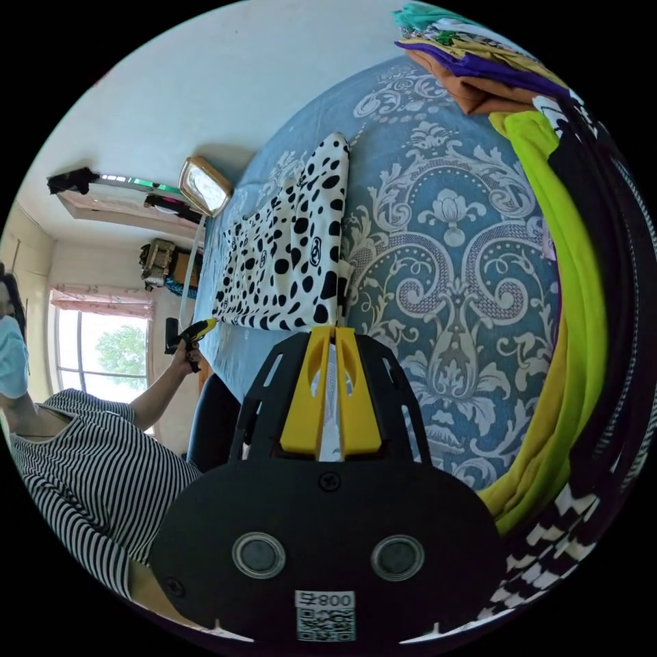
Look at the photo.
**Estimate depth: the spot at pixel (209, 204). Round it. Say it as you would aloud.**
one hundred twenty-five centimetres

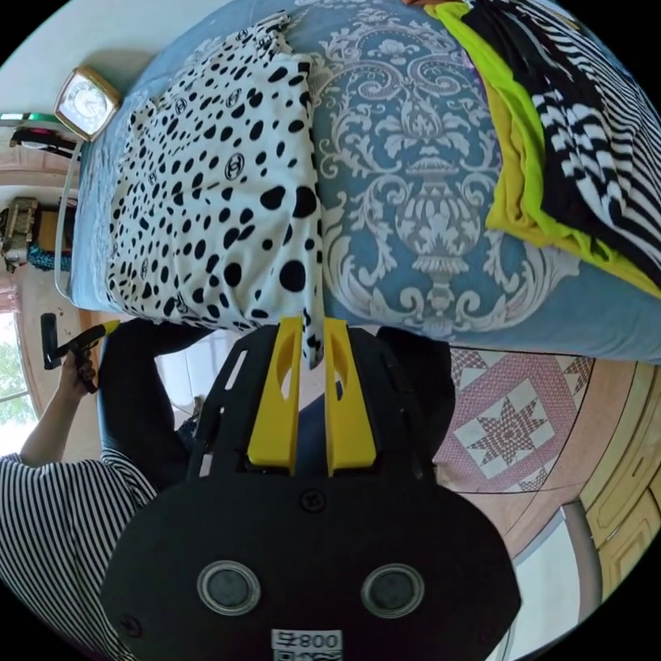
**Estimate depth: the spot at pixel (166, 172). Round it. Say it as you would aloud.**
thirty-eight centimetres

